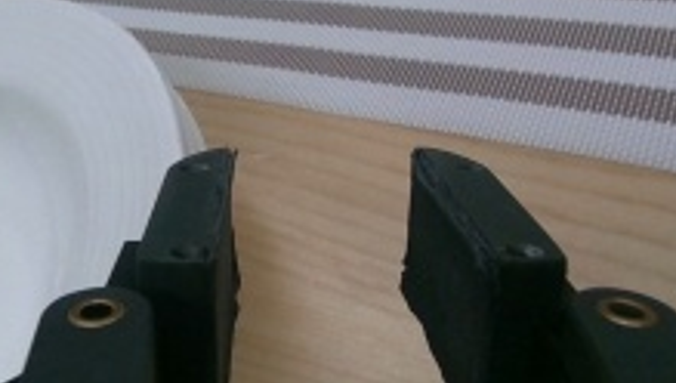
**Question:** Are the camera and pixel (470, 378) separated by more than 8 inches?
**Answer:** no

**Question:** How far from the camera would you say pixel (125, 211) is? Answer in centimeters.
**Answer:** The depth is 14.1 centimeters.

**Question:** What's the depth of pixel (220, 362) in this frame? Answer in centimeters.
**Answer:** Somewhere near 7.7 centimeters.

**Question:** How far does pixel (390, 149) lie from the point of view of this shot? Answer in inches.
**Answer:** The camera is 7.9 inches from pixel (390, 149).

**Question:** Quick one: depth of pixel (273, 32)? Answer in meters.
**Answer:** 0.244 meters from the camera.

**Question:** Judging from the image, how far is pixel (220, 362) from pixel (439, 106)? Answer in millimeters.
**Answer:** Close to 142 millimeters.

